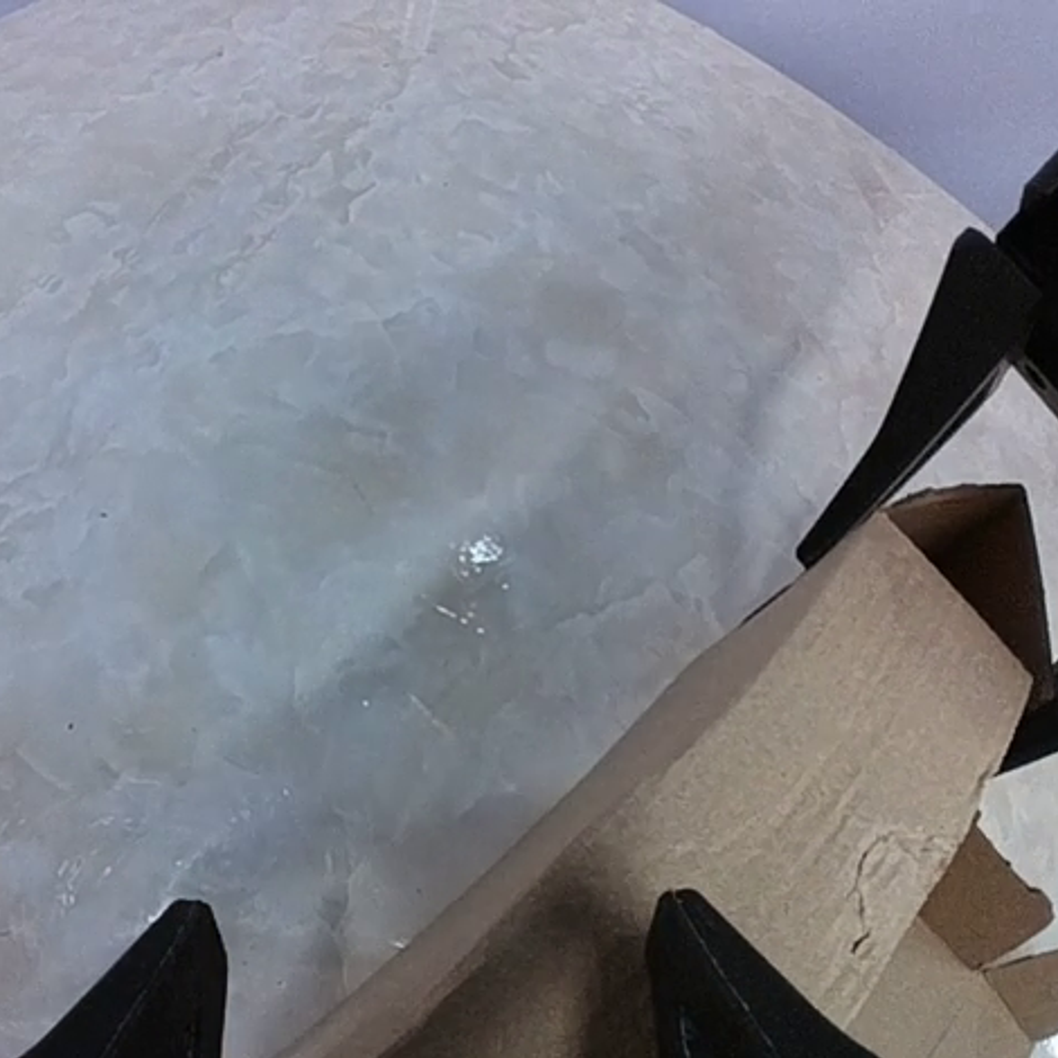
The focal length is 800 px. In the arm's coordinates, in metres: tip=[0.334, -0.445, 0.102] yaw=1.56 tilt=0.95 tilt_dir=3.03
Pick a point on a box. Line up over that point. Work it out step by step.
Box: at (798, 782)
Going straight down, the gripper lands at: (379, 932)
Offset right in the picture ≈ 0.054 m
Offset up in the picture ≈ 0.018 m
Picture right, in the arm's axes = (cos(yaw), sin(yaw)) = (cos(1.56), sin(1.56)) = (0.011, 1.000)
Picture up, in the arm's axes = (-sin(yaw), cos(yaw)) = (-1.000, 0.011)
Move = offset right × picture right + offset up × picture up = 0.054 × (0.011, 1.000) + 0.018 × (-1.000, 0.011) = (-0.017, 0.054) m
New position = tip + move = (0.334, -0.445) + (-0.017, 0.054) = (0.317, -0.391) m
Distance to move = √((-0.017)² + 0.054²) = 0.057 m
Lined up already (within 0.02 m)? 0.057 ≥ 0.02, so no
